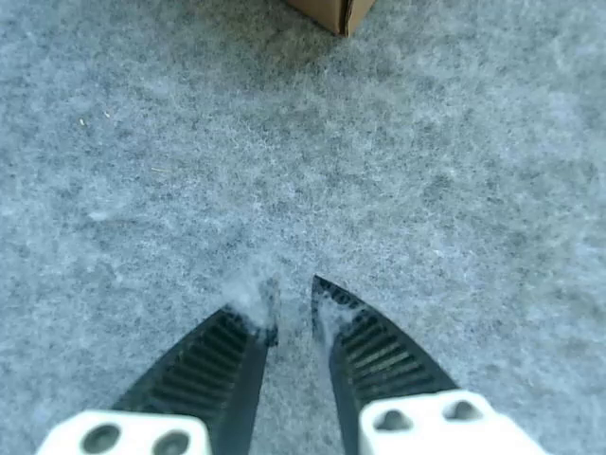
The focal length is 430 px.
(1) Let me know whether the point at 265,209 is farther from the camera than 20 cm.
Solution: No
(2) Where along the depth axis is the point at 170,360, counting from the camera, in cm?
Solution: Approximately 9.5 cm
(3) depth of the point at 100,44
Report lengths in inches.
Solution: Approximately 5.5 in
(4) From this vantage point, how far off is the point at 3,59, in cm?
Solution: Approximately 14.2 cm
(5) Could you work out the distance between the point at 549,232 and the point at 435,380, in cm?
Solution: Approximately 6.7 cm
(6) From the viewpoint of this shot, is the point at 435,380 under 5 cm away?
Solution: No
